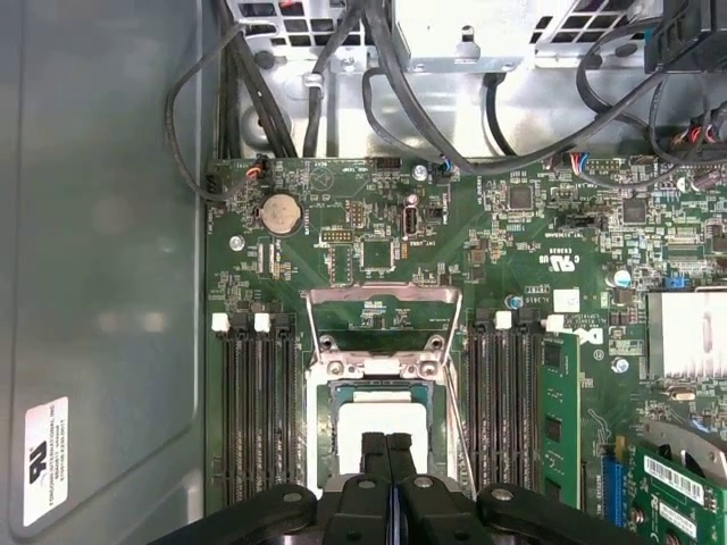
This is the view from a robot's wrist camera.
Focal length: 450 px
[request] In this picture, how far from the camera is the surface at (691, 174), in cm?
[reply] Approximately 22.9 centimeters.
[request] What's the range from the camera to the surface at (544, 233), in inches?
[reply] Approximately 9.0 inches.
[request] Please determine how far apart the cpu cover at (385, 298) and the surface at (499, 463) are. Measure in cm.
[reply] Approximately 10.0 centimeters.
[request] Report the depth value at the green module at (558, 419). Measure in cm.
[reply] Approximately 20.4 centimeters.
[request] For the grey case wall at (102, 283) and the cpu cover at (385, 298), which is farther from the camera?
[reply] The cpu cover.
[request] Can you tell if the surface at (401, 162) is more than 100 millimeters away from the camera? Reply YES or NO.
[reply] YES.
